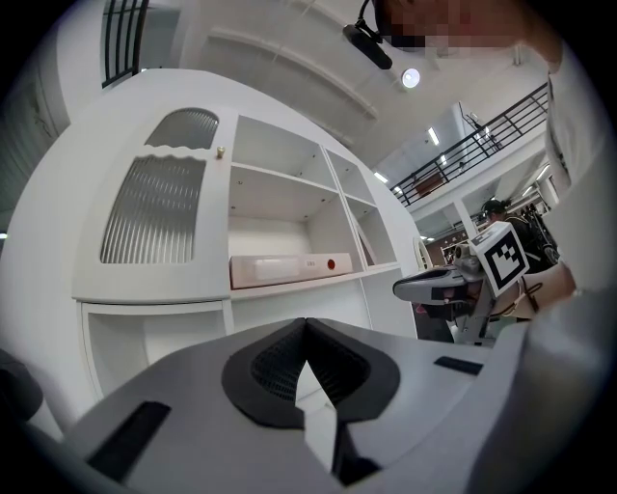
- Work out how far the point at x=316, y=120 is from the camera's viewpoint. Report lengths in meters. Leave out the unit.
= 3.56
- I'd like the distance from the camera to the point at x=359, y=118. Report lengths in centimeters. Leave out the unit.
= 356
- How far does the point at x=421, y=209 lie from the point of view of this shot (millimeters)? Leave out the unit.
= 4554
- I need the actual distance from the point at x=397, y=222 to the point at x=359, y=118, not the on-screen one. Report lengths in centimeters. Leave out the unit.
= 434
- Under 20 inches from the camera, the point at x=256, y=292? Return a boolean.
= True
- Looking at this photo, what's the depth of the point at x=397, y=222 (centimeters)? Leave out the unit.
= 150
